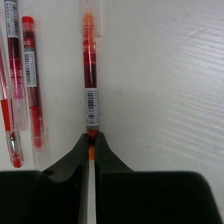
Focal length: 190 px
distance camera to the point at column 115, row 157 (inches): 3.7
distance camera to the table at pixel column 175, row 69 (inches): 5.2
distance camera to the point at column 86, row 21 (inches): 5.3
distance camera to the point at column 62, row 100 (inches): 6.1
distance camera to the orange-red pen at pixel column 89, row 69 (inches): 5.4
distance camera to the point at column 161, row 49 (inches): 5.2
